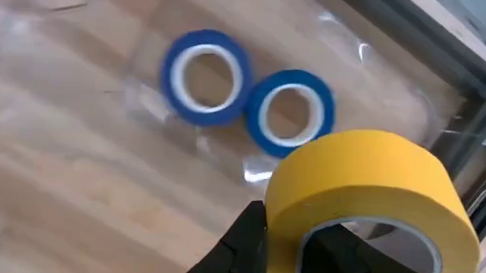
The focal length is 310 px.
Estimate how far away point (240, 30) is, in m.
0.226
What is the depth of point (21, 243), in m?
0.239
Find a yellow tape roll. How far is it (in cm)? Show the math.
Location: (360, 174)
Opposite edges: (268, 224), (457, 196)
Span in pixels = sqrt((457 - 268)^2 + (224 - 196)^2) = 191 px
Actual span ≈ 5.3 cm
Depth = focal length * actual span / span in pixels = 310 * 5.3 / 191 = 8.6 cm
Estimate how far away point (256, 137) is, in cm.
21.7
